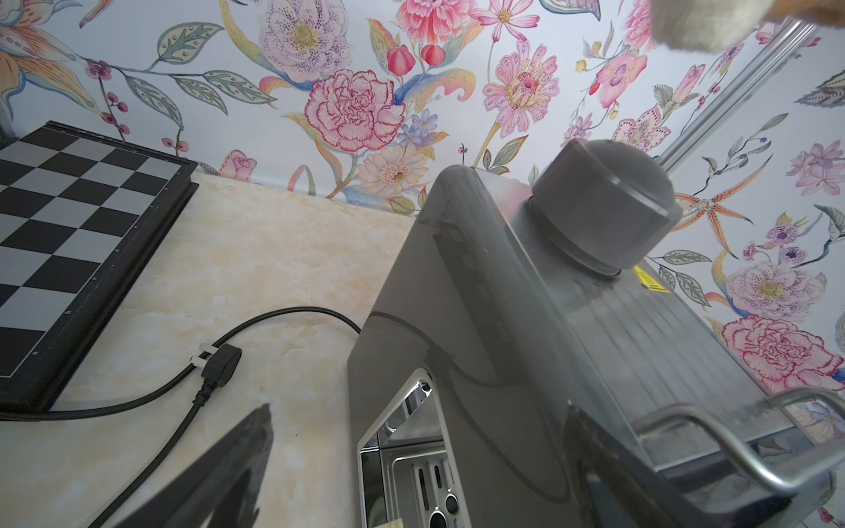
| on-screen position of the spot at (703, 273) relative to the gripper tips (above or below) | above |
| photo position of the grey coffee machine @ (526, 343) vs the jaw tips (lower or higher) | higher |
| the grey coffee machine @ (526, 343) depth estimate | 11.2 centimeters |
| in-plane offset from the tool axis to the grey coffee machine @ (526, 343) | 4.1 centimeters right, then 1.0 centimeters up |
